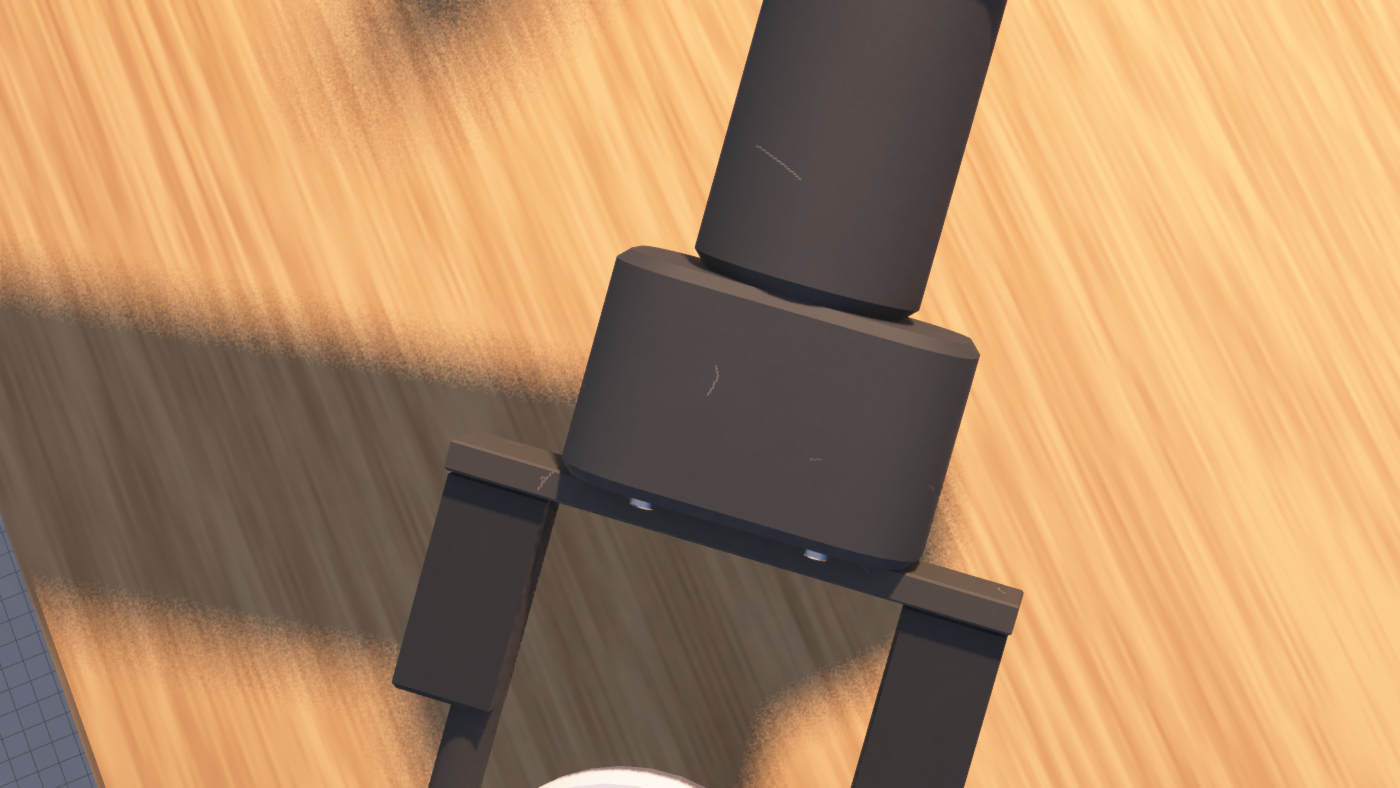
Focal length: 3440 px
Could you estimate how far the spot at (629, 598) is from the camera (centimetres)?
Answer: 78.2 centimetres or so.
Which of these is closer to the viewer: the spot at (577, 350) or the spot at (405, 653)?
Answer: The spot at (405, 653) is closest.
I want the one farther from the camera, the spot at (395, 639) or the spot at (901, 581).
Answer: That's the spot at (395, 639).
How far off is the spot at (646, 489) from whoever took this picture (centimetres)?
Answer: The spot at (646, 489) sits about 63.8 centimetres away.
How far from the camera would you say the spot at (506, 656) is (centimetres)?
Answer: 66.0 centimetres from the camera.
